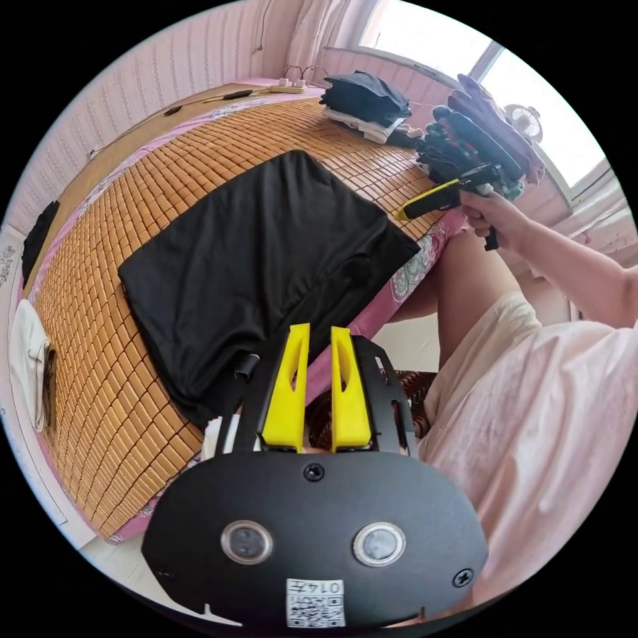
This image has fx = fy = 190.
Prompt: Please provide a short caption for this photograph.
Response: A person in a pale pink shirt uses hand-held grippers beside a bed on which dark clothing is laid out.

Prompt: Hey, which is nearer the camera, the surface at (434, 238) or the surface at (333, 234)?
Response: the surface at (333, 234)

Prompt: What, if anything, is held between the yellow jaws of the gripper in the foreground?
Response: Nothing

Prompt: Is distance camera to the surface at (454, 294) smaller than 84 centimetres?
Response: yes

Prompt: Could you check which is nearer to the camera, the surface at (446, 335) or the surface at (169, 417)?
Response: the surface at (169, 417)

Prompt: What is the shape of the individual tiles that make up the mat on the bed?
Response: Rectangular

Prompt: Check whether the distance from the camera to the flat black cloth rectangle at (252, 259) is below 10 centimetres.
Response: no

